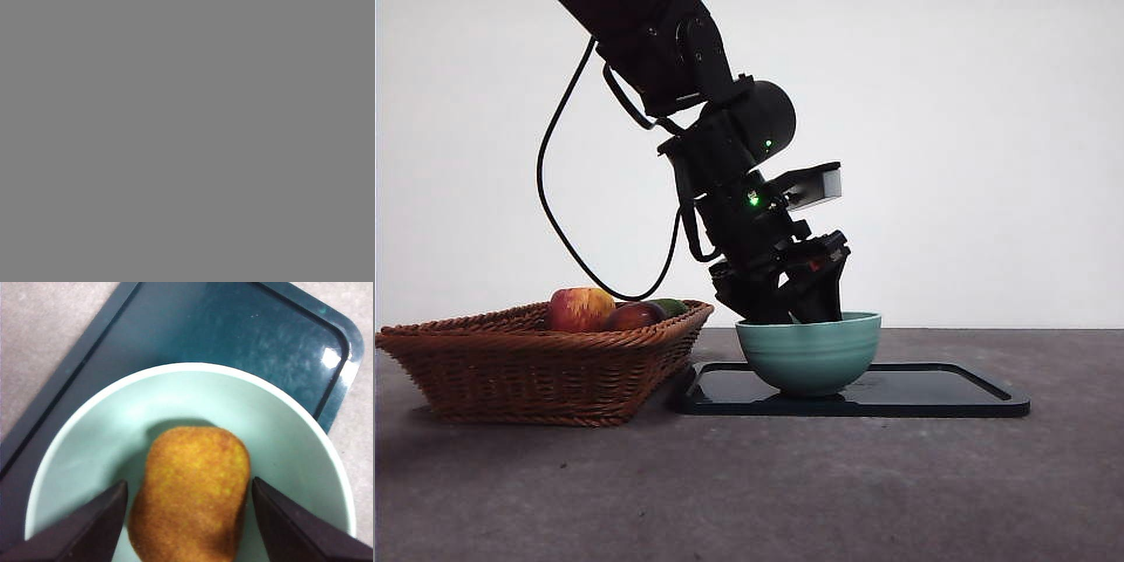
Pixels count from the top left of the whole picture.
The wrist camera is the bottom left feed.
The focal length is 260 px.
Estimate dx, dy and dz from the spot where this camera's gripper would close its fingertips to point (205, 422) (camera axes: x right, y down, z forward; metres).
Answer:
(0.007, -0.030, 0.023)

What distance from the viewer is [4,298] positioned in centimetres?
17.2

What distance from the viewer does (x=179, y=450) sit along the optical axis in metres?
0.12

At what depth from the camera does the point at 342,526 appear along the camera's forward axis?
0.10 metres

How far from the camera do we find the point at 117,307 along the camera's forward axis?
172 millimetres

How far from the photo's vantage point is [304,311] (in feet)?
0.60

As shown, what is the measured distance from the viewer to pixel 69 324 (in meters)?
0.17

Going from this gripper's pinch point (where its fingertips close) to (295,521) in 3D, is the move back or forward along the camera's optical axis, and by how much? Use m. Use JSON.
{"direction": "back", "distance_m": 0.040}

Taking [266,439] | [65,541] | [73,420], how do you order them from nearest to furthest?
[65,541] → [73,420] → [266,439]

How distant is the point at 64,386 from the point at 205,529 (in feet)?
0.39

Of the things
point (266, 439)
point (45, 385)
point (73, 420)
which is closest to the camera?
point (73, 420)

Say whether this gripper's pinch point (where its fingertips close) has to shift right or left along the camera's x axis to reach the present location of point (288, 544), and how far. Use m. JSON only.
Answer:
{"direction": "right", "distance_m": 0.031}

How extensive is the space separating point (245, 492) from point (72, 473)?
7.5 cm

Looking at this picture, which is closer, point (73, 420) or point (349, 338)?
point (73, 420)

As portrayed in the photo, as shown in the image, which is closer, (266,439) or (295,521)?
(295,521)

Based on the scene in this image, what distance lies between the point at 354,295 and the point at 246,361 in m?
0.10

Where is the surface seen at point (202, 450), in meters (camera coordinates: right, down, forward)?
(0.005, 0.013, 0.118)

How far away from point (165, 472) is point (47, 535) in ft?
0.17

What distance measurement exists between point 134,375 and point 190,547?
0.240 feet

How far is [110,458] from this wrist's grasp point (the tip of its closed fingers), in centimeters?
4.7

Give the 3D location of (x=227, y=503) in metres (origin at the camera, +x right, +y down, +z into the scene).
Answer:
(0.016, 0.034, 0.113)

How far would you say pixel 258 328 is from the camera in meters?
0.18

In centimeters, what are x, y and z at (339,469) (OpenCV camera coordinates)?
(5.9, 1.9, 10.6)

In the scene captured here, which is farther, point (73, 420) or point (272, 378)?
point (272, 378)

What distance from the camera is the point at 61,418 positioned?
158 millimetres

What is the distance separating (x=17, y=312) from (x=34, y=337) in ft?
0.07

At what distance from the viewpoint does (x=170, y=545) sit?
0.356ft
